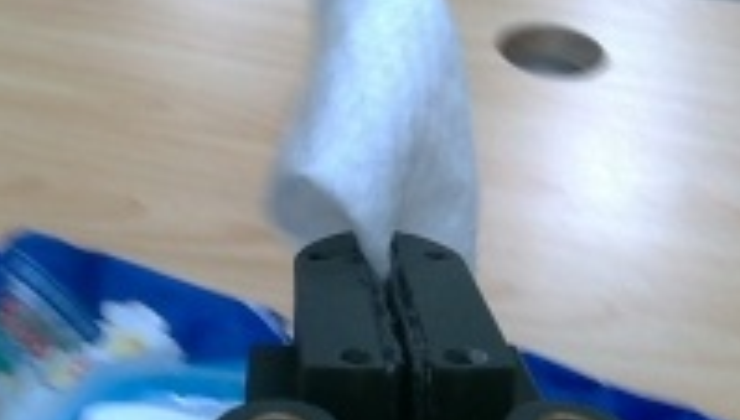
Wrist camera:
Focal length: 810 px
Question: So how far away from us is the white wipe at (377, 124) in this picture? Reply in plain English.
Answer: From where the picture was taken, the white wipe at (377, 124) is about 4.7 inches away.

Question: Estimate depth: the surface at (79, 128). Reply in plain English.
Answer: In camera coordinates, the surface at (79, 128) has a depth of 12.7 inches.

Question: Need depth of the surface at (600, 161) from the camera. Reply in plain English.
Answer: The distance between the lens and the surface at (600, 161) is 12.9 inches.

Question: From the camera, how far is the surface at (503, 68)? Reply in plain English.
Answer: Measured from the camera, the surface at (503, 68) is 14.8 inches away.

